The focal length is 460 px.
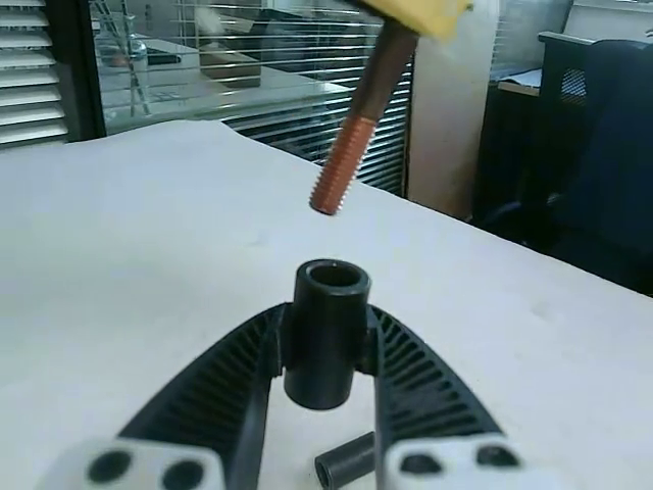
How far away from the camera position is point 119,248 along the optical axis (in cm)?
41.4

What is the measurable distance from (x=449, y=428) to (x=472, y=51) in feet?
6.527

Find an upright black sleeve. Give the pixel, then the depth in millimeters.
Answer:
(328, 328), 119 millimeters

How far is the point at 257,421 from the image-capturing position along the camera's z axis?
0.097 meters

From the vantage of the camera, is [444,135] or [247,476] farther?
[444,135]

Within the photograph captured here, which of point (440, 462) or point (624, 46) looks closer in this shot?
point (440, 462)

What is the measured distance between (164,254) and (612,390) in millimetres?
363

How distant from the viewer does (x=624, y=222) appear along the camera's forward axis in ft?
1.748

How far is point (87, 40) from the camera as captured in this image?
0.708m

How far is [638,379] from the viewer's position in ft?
1.045

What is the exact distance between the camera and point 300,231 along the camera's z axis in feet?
1.543

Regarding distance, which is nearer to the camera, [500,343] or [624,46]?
[500,343]

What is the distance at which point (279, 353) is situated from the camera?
0.119 meters

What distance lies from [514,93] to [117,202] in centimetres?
192.2

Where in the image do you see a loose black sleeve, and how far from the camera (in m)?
(347,462), 0.231 m

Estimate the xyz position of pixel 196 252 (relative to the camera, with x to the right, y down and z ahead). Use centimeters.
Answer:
(-12.7, 0.7, 42.0)

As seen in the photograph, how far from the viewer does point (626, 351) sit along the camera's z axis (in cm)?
34.4

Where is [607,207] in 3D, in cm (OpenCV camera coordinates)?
(31.8, -4.4, 54.1)

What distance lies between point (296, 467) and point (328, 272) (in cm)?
15.6
